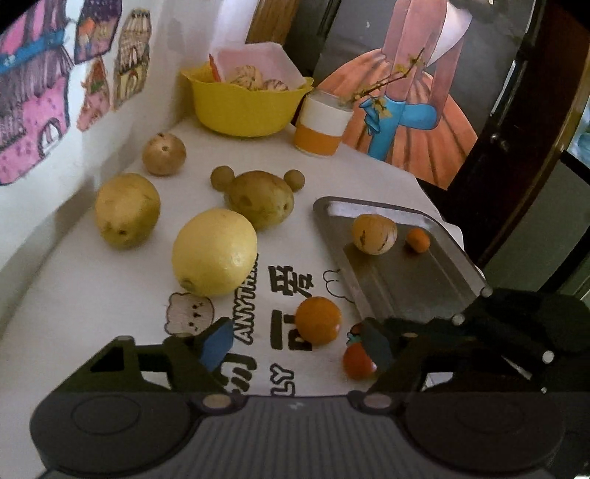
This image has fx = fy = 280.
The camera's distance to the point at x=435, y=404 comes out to 5.3 cm.
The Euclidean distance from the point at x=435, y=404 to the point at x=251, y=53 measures 47.1 cm.
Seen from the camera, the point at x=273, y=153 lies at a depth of 39.8 cm.
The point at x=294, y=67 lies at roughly 39.2 cm from the camera.
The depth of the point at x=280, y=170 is 36.0 cm.
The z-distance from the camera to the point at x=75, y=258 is 15.9 cm.
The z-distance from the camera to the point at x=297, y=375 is 16.0 cm.
